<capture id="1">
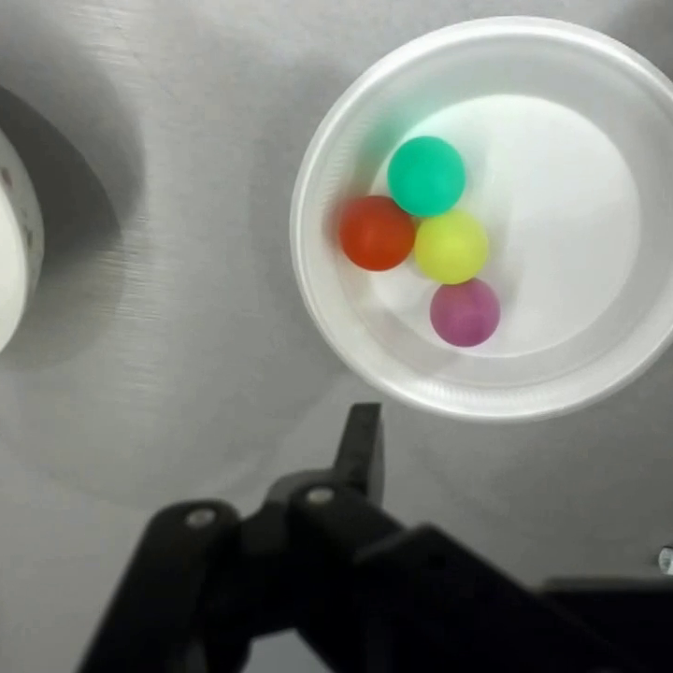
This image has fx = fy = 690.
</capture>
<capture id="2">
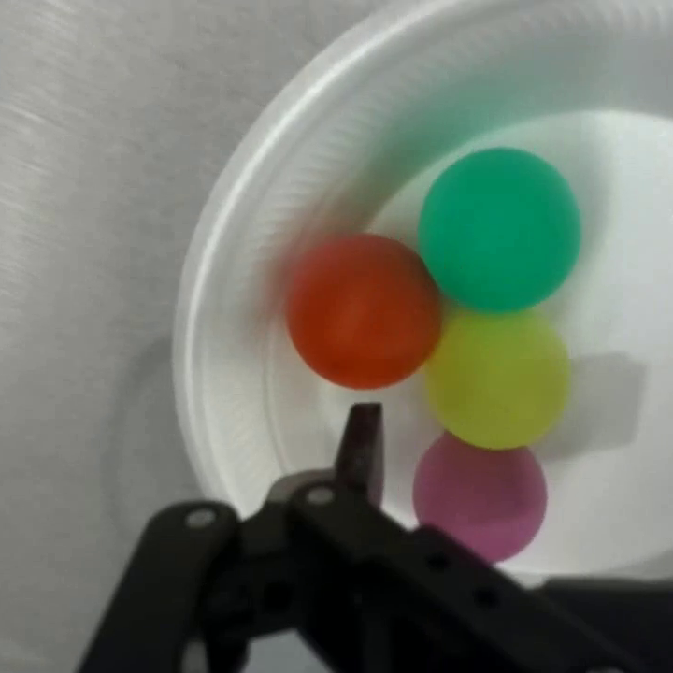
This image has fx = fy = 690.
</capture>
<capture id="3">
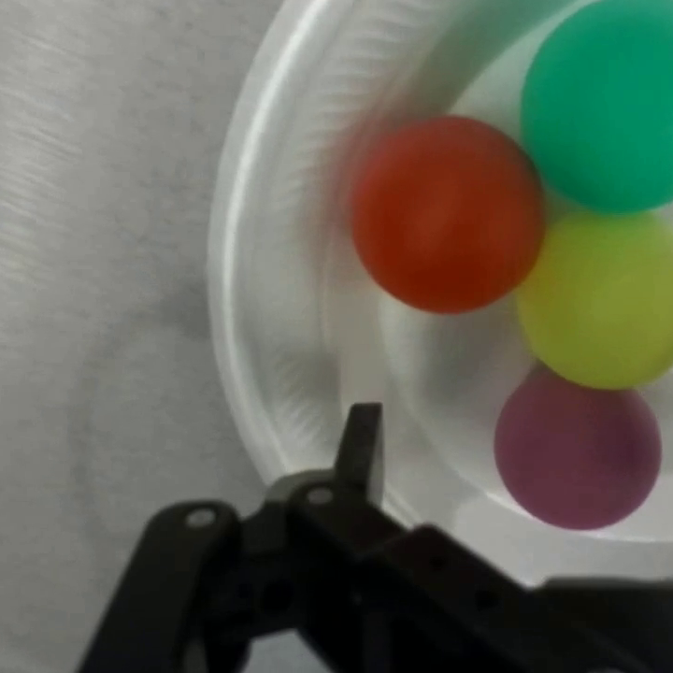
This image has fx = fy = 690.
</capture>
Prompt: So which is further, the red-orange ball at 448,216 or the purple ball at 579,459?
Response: purple ball

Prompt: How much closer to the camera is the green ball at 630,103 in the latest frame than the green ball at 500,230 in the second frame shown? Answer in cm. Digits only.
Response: 3.8

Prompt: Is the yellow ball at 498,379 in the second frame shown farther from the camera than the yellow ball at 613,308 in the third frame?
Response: Yes

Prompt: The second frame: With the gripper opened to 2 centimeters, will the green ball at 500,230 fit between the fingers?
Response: No

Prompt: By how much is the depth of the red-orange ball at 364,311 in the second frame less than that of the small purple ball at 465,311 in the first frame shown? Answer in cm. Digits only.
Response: 20.4

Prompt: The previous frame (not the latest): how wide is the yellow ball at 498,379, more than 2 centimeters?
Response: Yes

